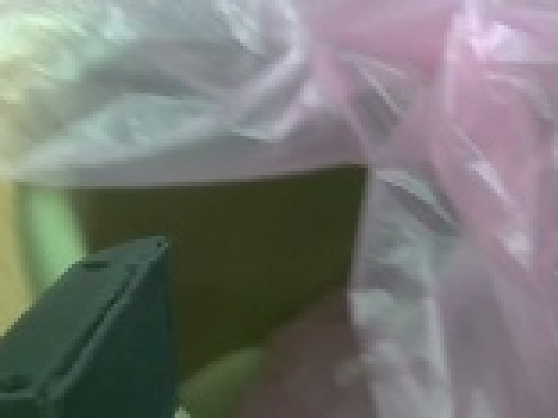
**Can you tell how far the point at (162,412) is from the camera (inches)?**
3.6 inches

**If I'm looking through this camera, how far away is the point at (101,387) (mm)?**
76 millimetres

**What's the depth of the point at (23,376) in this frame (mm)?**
69 millimetres

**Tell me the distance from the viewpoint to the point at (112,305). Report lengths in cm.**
8.3 centimetres

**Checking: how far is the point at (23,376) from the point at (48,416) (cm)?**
0.5 centimetres

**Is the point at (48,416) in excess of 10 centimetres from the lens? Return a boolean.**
False

